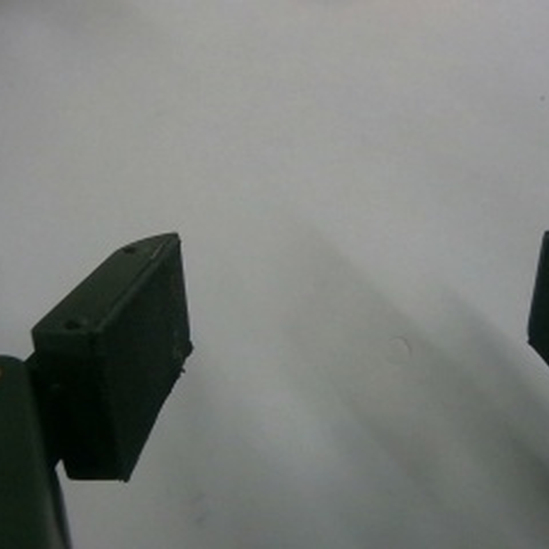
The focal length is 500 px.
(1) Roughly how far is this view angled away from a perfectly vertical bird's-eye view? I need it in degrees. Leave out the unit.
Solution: 30
